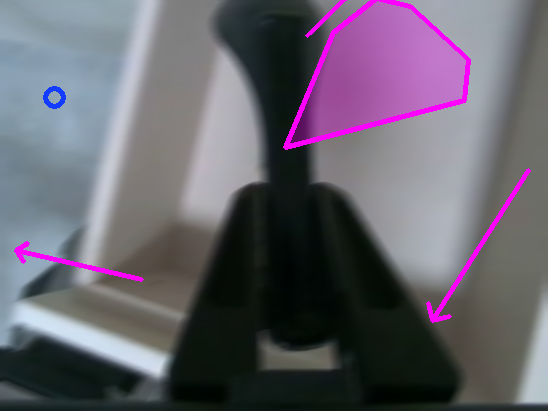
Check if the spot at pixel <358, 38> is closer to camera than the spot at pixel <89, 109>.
yes

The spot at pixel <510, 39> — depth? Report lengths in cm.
38.2 cm

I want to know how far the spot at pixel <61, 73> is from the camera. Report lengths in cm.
93.8 cm

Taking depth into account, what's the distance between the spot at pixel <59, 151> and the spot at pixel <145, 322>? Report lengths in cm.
81.3 cm

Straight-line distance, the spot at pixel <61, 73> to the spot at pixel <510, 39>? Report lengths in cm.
98.0 cm

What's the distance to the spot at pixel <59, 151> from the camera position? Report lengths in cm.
93.8 cm

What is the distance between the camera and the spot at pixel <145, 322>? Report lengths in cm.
30.3 cm

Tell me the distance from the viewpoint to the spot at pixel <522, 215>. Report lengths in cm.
30.1 cm

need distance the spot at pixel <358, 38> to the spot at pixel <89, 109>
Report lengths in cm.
75.5 cm

